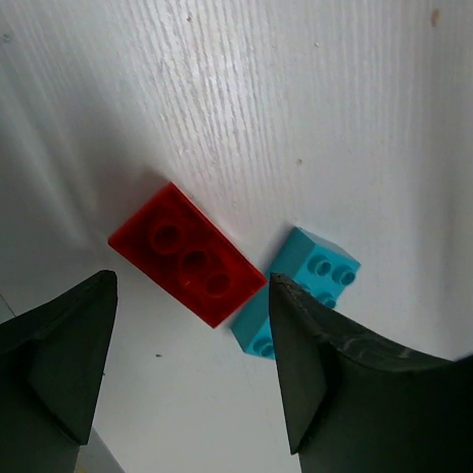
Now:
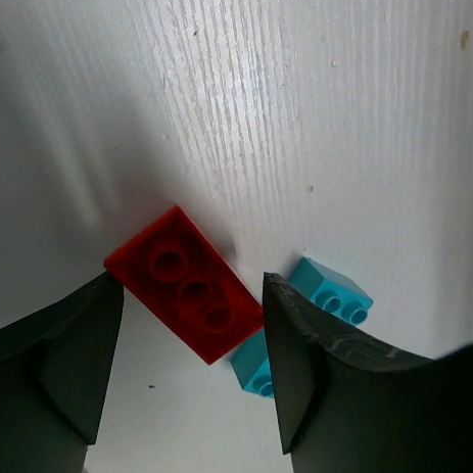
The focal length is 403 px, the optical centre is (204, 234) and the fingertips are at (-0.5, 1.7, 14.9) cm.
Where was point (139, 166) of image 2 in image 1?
[138, 147]
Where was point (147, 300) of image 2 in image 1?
[150, 272]
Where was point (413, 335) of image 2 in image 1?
[398, 299]
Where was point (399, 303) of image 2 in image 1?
[384, 268]
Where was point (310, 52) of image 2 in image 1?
[294, 34]
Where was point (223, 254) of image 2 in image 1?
[220, 225]
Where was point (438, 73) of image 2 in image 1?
[412, 49]
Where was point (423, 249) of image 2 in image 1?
[404, 216]
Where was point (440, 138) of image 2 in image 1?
[416, 110]
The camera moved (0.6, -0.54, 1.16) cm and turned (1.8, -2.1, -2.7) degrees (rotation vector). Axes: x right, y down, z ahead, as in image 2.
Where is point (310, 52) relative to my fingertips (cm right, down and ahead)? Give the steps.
Same point in image 1: (294, 34)
Lens distortion: small
Corrected for the turn = (294, 34) rotated by (-1.8, 2.1, 2.7) degrees = (317, 53)
Shift in x = 317 - 310 = 7 px, too small to triangulate
Depth ≈ 13.8 cm
Right of the camera = (x - centre x) · depth / focal length = (310 - 204) · 13.8 / 403 = 3.6 cm
Down from the camera = (y - centre y) · depth / focal length = (52 - 234) · 13.8 / 403 = -6.2 cm
Offset = (right, down, depth) - fingertips = (3.6, -6.2, 13.8) - (-0.5, 1.7, 14.9) = (4.1, -7.9, -1.1) cm
Between the fingers? no
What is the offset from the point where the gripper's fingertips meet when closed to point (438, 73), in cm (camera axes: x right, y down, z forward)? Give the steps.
Same point in image 1: (412, 49)
Lens distortion: small
Corrected for the turn = (412, 49) rotated by (-1.8, 2.1, 2.7) degrees = (436, 71)
Shift in x = 436 - 438 = -2 px, too small to triangulate
Depth ≈ 15.4 cm
Right of the camera ≈ 9.1 cm
Down from the camera ≈ -6.3 cm
Offset = (right, down, depth) - fingertips = (9.1, -6.3, 15.4) - (-0.5, 1.7, 14.9) = (9.6, -8.0, 0.5) cm
Between the fingers? no
